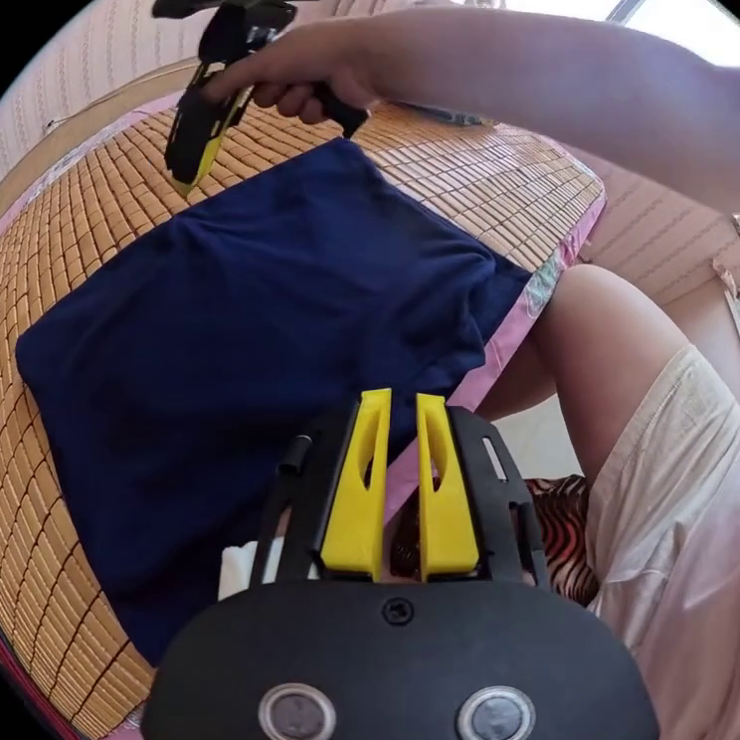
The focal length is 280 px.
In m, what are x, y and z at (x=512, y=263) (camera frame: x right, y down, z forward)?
(0.163, -0.129, 0.289)

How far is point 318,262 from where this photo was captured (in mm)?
246

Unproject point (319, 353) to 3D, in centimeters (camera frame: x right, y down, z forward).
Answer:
(-3.8, -1.2, 21.2)

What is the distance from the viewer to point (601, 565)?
17.1 cm

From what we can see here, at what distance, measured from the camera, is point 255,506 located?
172mm

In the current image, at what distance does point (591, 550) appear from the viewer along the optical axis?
0.195 m

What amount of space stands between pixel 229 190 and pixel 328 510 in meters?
0.361

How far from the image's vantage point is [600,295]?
0.963 feet

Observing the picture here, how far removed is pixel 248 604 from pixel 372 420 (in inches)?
2.89

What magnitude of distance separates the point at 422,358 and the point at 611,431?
8.54 inches

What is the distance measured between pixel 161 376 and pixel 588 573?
446mm

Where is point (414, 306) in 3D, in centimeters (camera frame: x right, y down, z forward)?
(3.7, -5.5, 23.8)

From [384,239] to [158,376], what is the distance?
236 mm

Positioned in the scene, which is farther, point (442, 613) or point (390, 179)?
point (390, 179)

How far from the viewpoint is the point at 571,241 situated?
1.344 feet

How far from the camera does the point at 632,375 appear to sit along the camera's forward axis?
0.702ft

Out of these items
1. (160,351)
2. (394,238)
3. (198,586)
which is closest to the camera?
(198,586)

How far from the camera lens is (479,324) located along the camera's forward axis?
9.81 inches

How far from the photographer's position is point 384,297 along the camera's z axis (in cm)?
23.8

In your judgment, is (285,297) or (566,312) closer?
(285,297)

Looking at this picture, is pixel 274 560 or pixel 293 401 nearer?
pixel 274 560

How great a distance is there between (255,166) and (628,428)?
1.793 ft

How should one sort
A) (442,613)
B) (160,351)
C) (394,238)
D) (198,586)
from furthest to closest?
(394,238)
(160,351)
(198,586)
(442,613)
